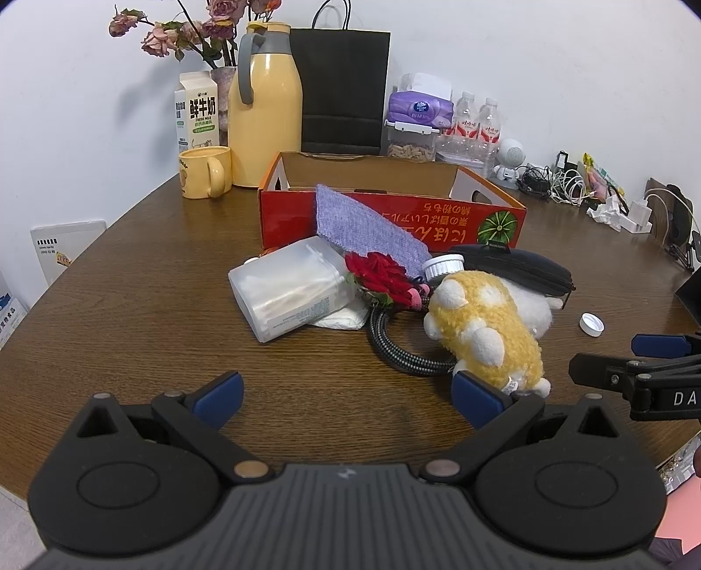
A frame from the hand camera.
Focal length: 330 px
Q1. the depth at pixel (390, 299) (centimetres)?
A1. Around 23.1 cm

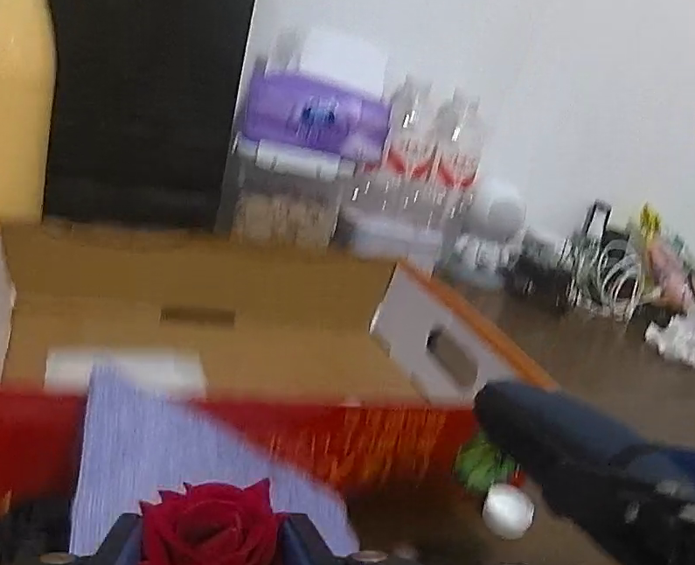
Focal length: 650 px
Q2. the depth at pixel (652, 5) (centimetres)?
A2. Around 83.5 cm

